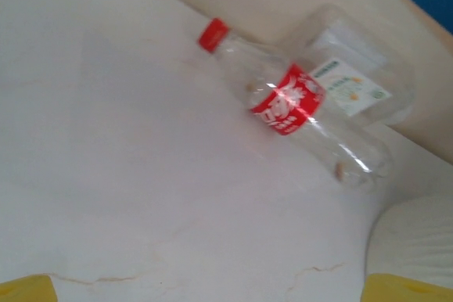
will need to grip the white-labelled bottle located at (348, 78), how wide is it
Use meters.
0.076 meters
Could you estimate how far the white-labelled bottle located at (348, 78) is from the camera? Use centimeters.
31.9 centimeters
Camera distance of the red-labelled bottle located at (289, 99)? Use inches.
11.1 inches
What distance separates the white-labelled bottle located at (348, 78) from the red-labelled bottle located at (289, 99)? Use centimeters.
8.8 centimeters
